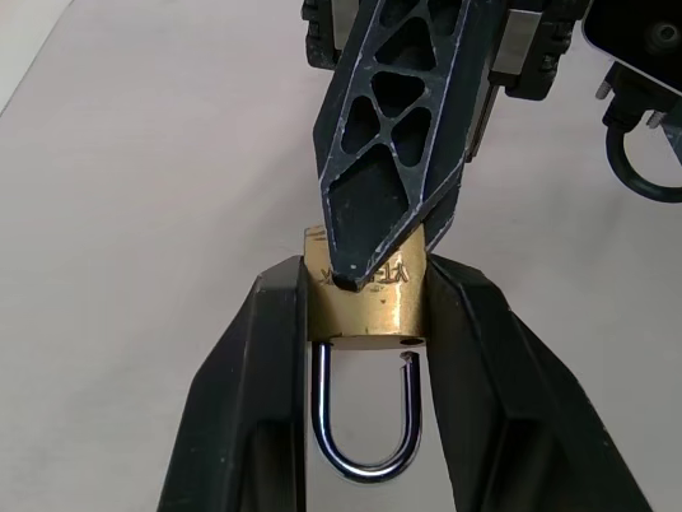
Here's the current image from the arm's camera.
3D dist the small shiny brass padlock at (367, 305) to point (94, 269) (inches): 7
the small shiny brass padlock at (367, 305) distance from viewpoint (inches): 3
estimated depth of point (384, 289) (inches): 3
